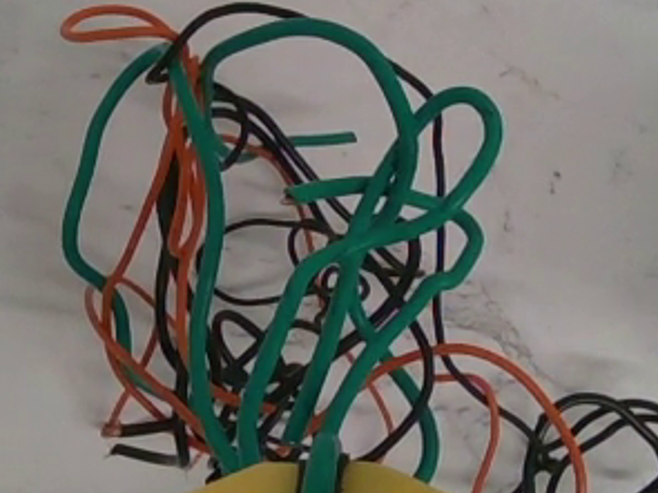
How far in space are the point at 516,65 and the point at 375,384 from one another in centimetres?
12.1

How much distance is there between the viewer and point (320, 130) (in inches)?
10.44

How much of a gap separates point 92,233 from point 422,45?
4.87 inches

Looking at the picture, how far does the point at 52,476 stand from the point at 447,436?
0.381 feet

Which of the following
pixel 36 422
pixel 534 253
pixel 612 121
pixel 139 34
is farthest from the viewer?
pixel 612 121

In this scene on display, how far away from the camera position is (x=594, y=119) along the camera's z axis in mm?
308

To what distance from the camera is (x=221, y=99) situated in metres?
0.250

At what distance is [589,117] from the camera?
12.09 inches

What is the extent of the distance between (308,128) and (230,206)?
1.40 inches

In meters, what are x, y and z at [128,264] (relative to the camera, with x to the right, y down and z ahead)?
(-0.054, 0.005, 0.233)

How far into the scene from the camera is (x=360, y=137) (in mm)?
270

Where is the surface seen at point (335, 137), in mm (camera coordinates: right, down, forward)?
(2, -33, 262)

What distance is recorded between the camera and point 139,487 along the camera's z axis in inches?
8.97

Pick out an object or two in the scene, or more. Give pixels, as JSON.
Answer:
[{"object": "green cable", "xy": [271, 300]}]

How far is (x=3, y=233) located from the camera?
0.225m

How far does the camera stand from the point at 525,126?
0.295 metres

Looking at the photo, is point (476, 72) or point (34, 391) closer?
point (34, 391)
